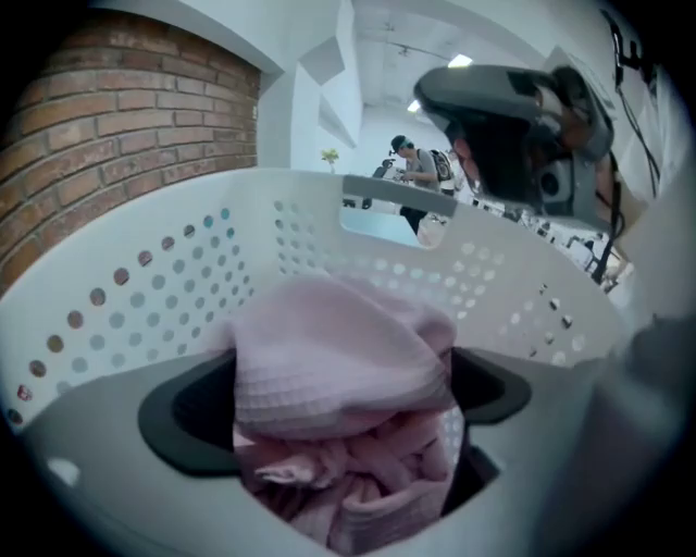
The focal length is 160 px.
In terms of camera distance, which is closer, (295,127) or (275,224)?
(275,224)

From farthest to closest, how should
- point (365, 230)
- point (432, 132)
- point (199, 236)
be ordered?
point (432, 132), point (365, 230), point (199, 236)

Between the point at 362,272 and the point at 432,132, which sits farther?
the point at 432,132

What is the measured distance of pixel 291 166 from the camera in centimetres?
75.3

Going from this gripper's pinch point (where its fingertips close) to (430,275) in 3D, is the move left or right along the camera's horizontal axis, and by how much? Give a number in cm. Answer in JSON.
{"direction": "right", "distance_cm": 5.8}

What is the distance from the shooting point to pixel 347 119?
6.317 ft

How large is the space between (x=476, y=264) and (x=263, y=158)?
1.007m

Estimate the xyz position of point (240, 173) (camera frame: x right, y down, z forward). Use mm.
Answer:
(-84, -76, 102)

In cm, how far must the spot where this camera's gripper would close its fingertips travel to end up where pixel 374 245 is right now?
7.8

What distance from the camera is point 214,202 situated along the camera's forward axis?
0.091m

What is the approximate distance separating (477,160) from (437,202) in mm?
50

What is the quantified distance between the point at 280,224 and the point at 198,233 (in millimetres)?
69

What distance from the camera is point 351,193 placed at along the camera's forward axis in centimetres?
11.1

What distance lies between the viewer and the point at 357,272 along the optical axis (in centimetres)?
14.2

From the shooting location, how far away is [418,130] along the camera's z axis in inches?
148.90

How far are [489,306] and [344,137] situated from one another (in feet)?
11.800

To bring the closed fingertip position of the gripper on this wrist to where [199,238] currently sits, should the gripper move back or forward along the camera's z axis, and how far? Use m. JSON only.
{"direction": "back", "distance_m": 0.023}

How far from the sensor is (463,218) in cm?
10.0

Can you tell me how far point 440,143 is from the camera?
3.866 metres

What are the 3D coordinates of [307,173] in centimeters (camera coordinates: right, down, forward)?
(-3.2, -7.5, 11.2)

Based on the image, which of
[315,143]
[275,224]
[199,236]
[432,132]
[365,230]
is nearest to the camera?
[199,236]

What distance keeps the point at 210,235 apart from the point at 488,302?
0.752 feet

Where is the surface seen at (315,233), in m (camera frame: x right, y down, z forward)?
(-0.029, -0.033, 0.136)

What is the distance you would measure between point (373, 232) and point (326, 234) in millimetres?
481

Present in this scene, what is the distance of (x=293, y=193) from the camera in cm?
12.3

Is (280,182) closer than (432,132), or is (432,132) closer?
(280,182)

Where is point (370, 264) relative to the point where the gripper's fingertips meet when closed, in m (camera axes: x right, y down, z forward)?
(0.009, -0.059, 0.026)
